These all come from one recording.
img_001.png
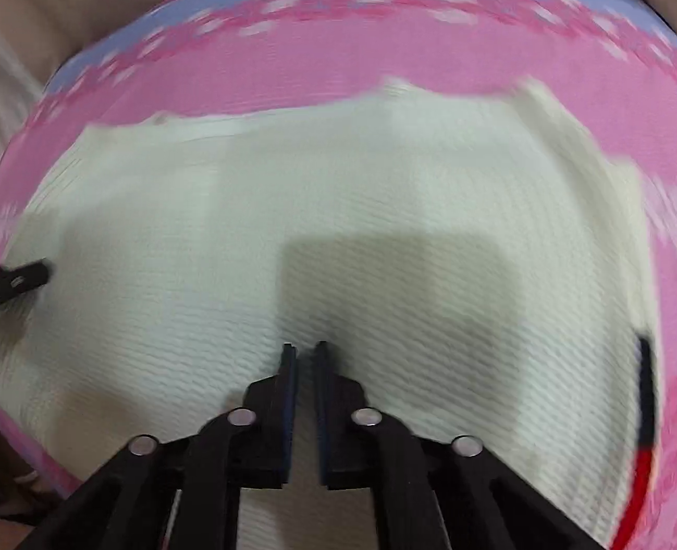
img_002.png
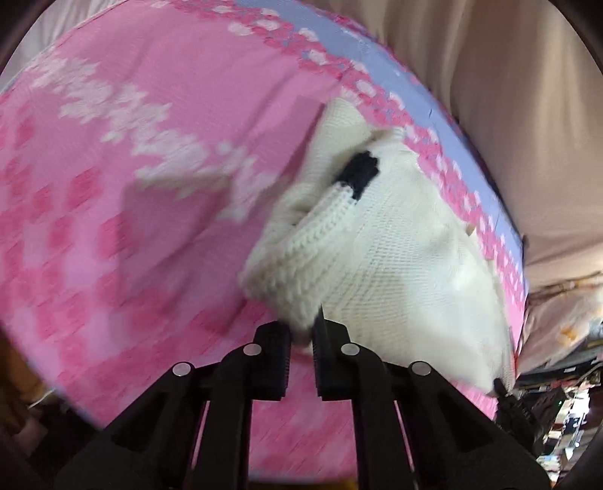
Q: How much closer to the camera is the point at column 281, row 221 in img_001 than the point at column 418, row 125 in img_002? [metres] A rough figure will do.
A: 0.19
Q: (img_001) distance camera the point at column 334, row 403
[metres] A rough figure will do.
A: 0.09
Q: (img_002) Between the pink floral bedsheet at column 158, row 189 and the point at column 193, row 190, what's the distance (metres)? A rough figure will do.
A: 0.03
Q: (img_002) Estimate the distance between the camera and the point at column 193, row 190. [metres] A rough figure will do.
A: 0.17
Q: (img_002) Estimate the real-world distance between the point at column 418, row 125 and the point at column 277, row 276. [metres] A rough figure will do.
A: 0.41
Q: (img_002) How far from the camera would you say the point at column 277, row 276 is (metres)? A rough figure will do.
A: 0.11
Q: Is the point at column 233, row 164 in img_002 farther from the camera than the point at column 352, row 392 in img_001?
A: Yes
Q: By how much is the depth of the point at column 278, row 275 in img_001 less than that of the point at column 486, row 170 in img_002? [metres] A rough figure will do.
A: 0.35
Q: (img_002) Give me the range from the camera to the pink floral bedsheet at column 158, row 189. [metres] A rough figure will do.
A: 0.16
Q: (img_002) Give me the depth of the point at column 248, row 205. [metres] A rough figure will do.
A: 0.19
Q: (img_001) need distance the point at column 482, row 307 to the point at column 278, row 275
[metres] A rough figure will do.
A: 0.09
